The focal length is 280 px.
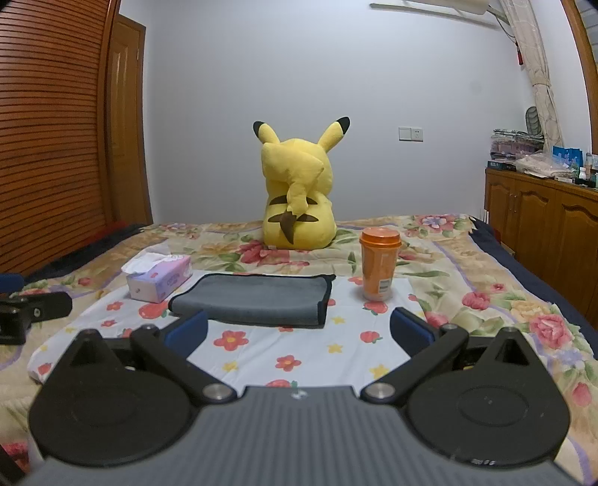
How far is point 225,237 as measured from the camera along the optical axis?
1.043 metres

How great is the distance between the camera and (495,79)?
1.352m

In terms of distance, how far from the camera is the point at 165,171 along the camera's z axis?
1.901 meters

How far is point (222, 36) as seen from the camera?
1518 millimetres

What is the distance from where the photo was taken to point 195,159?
1845mm

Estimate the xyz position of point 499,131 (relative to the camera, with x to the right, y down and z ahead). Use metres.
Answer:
(1.335, -0.768, 1.388)

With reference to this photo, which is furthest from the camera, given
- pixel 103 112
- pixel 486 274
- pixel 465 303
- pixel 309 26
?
pixel 309 26

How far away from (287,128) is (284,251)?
1.186 m

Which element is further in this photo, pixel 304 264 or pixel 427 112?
pixel 427 112

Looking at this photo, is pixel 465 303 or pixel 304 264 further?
pixel 304 264

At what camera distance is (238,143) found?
1.780 m

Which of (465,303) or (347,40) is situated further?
(347,40)

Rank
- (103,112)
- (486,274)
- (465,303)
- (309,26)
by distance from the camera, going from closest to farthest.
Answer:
(465,303)
(486,274)
(103,112)
(309,26)

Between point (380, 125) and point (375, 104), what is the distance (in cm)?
14.6

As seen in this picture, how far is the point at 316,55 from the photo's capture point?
60.10 inches

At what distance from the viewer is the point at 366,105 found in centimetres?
160.7

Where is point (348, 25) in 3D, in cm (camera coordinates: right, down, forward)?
(32.5, -149.7, 142.2)

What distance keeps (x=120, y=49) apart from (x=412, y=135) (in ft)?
7.221

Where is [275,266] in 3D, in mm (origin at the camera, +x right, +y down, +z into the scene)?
(-71, 58, 765)

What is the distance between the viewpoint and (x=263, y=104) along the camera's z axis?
167.7cm

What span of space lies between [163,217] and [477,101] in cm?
253.4

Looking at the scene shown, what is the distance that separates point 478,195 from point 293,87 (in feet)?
4.886

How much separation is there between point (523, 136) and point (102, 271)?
217.0 centimetres
